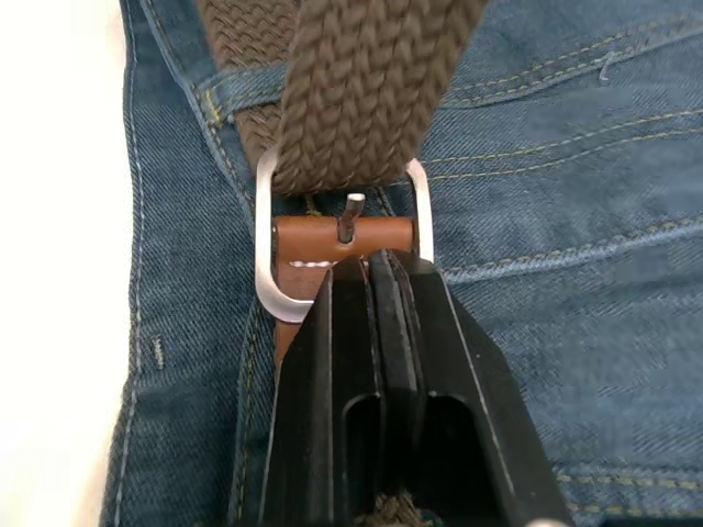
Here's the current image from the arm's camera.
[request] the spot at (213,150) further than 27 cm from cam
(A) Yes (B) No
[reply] (B)
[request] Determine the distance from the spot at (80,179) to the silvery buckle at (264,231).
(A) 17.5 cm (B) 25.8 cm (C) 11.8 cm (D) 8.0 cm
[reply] (D)
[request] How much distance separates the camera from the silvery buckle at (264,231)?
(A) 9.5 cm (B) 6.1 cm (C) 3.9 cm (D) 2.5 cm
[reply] (A)
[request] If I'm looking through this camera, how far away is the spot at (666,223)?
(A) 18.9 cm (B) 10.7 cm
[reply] (B)
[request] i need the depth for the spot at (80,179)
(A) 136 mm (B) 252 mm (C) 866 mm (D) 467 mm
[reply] (A)
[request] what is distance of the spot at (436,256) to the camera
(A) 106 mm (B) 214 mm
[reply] (A)
